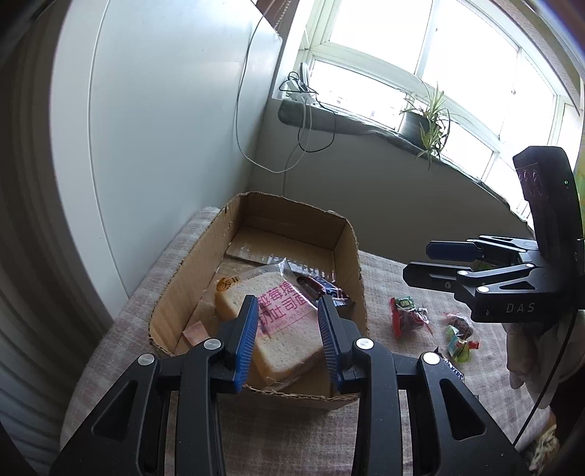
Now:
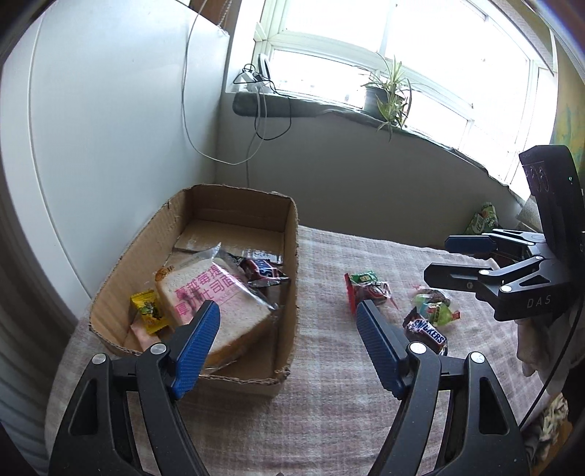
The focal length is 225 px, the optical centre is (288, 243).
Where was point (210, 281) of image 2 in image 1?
[282, 297]
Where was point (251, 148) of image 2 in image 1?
[291, 158]
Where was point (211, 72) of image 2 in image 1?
[263, 75]
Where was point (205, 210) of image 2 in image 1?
[257, 218]
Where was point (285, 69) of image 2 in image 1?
[325, 81]
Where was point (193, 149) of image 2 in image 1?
[239, 152]
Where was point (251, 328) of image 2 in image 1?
[321, 346]
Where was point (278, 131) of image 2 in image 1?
[320, 144]
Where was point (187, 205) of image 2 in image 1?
[240, 211]
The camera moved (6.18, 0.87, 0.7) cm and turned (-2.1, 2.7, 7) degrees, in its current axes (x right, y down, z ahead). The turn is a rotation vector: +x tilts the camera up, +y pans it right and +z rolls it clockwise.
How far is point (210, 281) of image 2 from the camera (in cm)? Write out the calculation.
In image 1: (282, 297)
Lens distortion: small
Corrected for the turn = (282, 297) rotated by (2.1, -2.7, -7) degrees = (278, 289)
Shift in x = 278 - 210 = 68 px
Pixels from centre = 278 - 288 = -10 px
Depth = (focal length · move right - pixels from centre · move ahead) / shift = (225 · 6.18 - (-10) · 0.7) / 68 = (1390.5 - (-7)) / 68 = 1397.5 / 68 = 20.6 cm
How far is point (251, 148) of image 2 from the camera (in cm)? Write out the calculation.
In image 1: (291, 158)
Lens distortion: too large to triangulate
Depth by eye ≈ 67.1 cm
